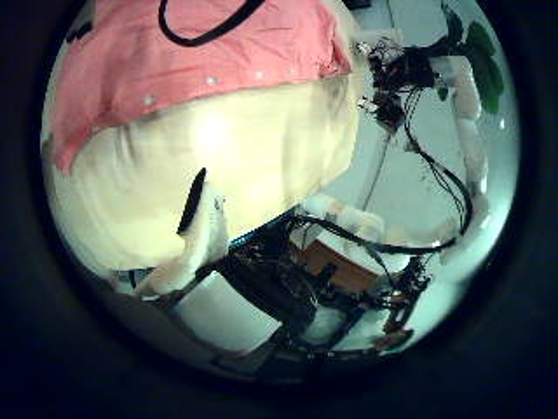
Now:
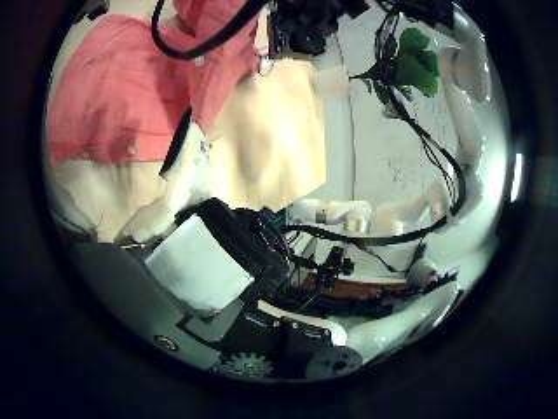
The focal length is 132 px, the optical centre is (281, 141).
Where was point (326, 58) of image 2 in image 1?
[372, 15]
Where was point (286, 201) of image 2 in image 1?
[296, 201]
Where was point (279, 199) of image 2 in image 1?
[287, 202]
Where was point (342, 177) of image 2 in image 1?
[370, 158]
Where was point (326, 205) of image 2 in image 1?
[340, 210]
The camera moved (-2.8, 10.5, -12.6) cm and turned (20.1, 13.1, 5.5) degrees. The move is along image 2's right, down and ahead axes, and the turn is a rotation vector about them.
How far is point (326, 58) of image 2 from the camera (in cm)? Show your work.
Match in image 1: (372, 15)
Lens distortion: too large to triangulate
Depth ≈ 131.9 cm
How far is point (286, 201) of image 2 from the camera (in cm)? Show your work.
Match in image 1: (296, 201)
Lens distortion: small
With the camera's turn undone = (296, 201) rotated by (-20.1, -13.1, -5.5) degrees = (275, 269)
Disparity in y = 269 - 201 = 68 px
Pixels from centre = 269 - 141 = 128 px
Depth = (focal length × move down - pixels from centre × move ahead) / disparity = (132 × 10.5 - 128 × (-12.6)) / 68 = (1386 - (-1612.8)) / 68 = 2998.8 / 68 = 44.1 cm
